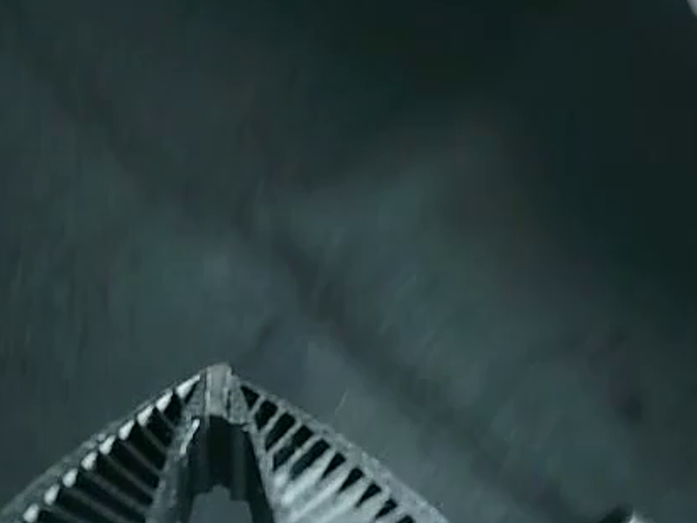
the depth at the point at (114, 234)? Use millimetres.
~228 mm
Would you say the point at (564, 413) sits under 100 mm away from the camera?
No
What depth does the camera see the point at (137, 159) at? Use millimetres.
~246 mm
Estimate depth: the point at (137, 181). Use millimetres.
~241 mm
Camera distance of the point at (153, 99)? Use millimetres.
~261 mm
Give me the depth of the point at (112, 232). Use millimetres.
~228 mm
